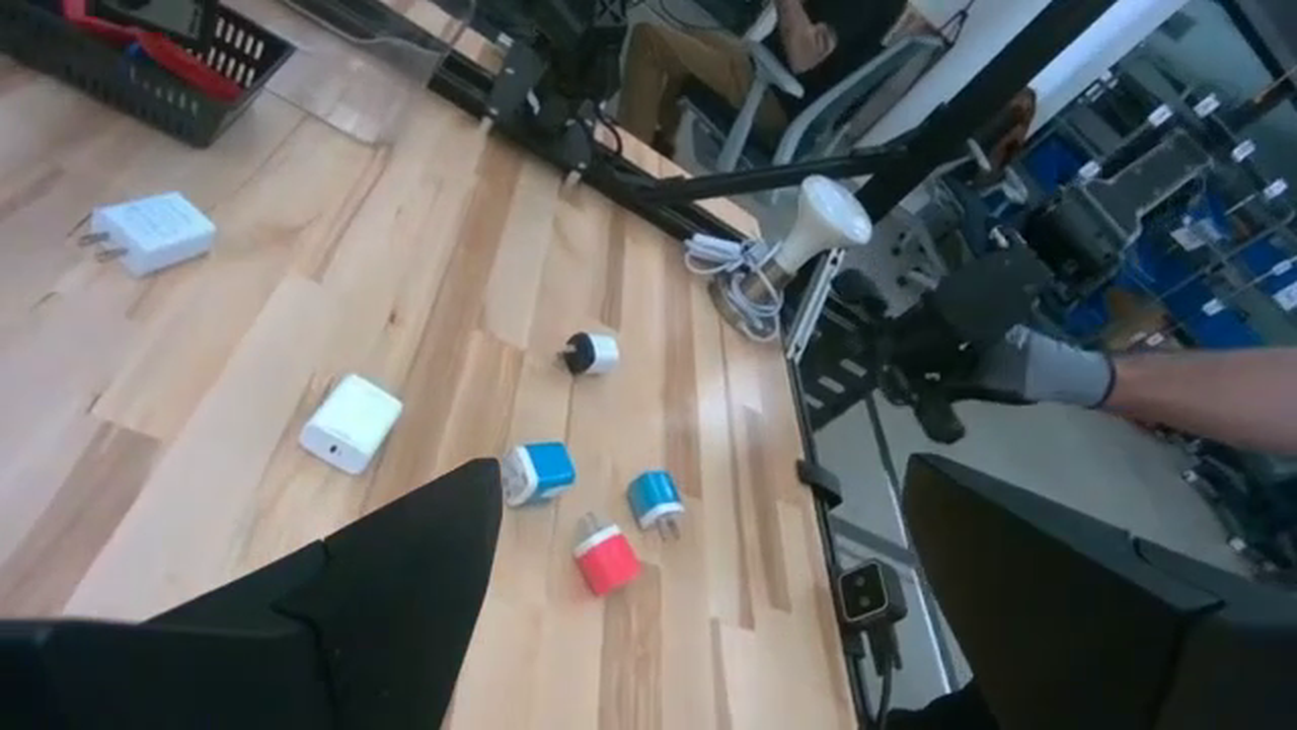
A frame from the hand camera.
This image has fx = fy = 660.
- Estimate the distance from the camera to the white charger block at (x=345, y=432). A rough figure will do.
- 37 cm.
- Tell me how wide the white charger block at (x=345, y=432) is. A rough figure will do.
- 4 cm.
